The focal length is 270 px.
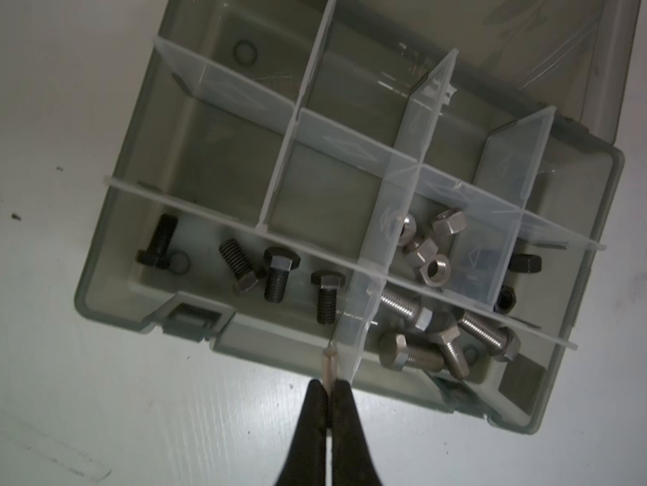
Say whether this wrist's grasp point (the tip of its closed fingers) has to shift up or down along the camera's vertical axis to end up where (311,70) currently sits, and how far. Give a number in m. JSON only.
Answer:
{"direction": "up", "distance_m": 0.132}

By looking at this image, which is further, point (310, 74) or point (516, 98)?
point (516, 98)

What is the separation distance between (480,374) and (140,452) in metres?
0.267

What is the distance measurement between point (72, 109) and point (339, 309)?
8.34 inches

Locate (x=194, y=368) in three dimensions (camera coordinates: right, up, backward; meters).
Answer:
(-0.091, -0.083, -0.195)

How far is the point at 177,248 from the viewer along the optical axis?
7.28 inches

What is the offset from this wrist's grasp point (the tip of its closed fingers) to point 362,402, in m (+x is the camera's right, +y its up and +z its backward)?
(0.030, -0.069, -0.122)

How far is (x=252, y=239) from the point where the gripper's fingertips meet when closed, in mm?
120

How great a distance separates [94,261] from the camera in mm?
139

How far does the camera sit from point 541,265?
21.2cm

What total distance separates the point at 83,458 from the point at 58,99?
0.721 feet

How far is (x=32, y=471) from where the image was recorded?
0.184 metres

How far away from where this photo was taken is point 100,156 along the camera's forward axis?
178 mm

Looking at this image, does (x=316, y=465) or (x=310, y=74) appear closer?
(x=316, y=465)

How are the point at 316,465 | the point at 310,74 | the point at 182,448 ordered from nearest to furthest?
1. the point at 316,465
2. the point at 310,74
3. the point at 182,448

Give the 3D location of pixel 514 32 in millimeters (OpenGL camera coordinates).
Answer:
(152, 156, -210)

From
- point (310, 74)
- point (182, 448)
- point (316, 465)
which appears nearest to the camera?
point (316, 465)

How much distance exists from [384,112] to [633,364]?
33.5 centimetres

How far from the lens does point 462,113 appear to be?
202 mm

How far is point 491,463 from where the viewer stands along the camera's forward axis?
0.782 feet

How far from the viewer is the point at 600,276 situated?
0.245 metres

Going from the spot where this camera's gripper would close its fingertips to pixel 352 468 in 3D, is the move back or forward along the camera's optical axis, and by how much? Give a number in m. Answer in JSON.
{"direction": "back", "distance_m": 0.035}

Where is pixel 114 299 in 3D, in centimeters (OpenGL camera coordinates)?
(-11.6, -2.9, -15.4)

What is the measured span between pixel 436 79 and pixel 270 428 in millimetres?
253

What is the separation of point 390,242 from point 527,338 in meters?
0.149

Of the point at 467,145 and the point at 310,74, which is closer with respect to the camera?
the point at 310,74

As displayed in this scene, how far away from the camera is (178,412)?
195 millimetres
